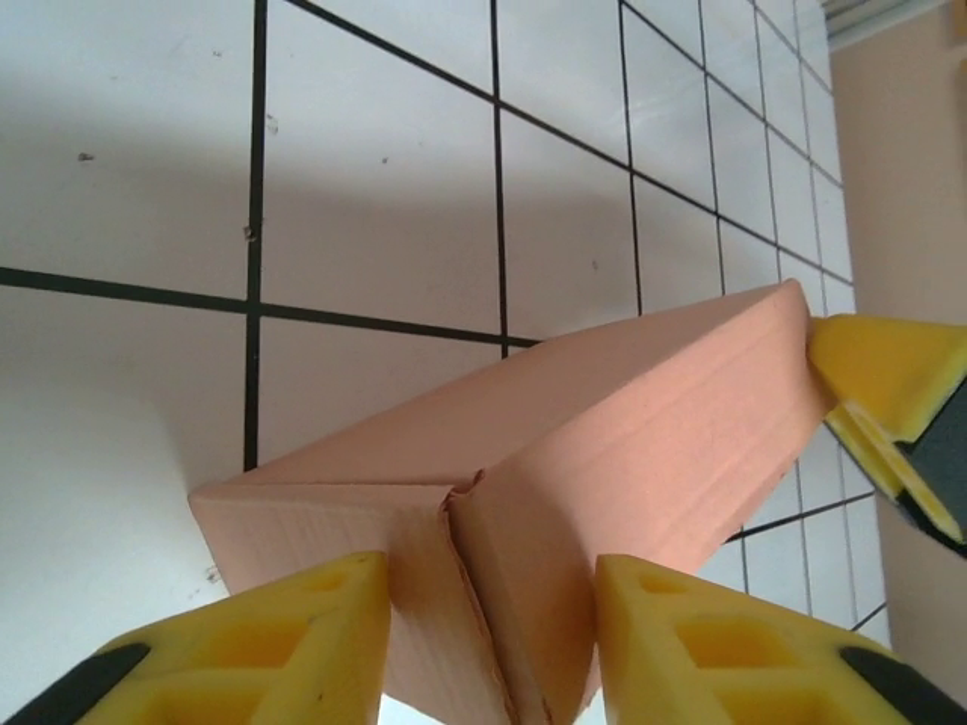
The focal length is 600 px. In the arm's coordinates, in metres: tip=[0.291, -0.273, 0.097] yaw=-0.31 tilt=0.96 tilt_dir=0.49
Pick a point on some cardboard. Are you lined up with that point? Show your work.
Cardboard: at (636, 437)
Spot straight below the gripper: (489, 583)
Offset right in the image ≈ 0.026 m
Offset up in the image ≈ 0.023 m
Image right, in the arm's axes = (cos(yaw), sin(yaw)) = (cos(-0.31), sin(-0.31)) = (0.952, -0.305)
Image up, in the arm's axes = (-sin(yaw), cos(yaw)) = (0.305, 0.952)
Move = offset right * image right + offset up * image up = 0.026 * (0.952, -0.305) + 0.023 * (0.305, 0.952) = (0.032, 0.014) m
Target = tip + move = (0.291, -0.273) + (0.032, 0.014) = (0.323, -0.259) m
Distance to move = sqrt(0.032^2 + 0.014^2) = 0.035 m
Lined up (within 0.02 m)? 0.035 >= 0.02, so no
